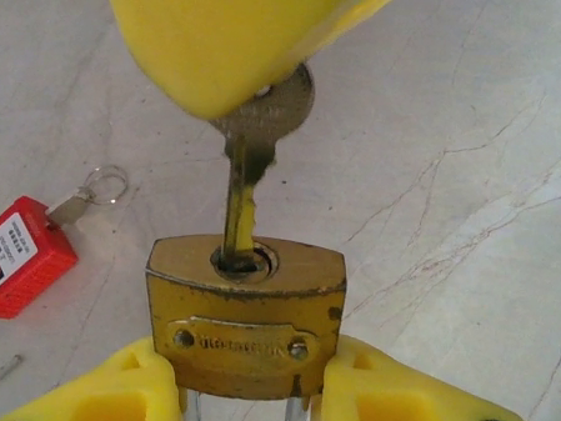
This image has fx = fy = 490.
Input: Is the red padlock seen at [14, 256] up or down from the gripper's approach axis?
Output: down
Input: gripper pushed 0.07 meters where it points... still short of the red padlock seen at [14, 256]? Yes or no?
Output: yes
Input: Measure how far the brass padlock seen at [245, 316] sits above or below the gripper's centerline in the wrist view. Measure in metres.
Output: up: 0.024 meters
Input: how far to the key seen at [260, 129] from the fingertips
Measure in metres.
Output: 0.050 meters
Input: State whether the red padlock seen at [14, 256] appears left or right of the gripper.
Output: left
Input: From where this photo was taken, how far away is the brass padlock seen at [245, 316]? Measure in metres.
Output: 0.071 meters
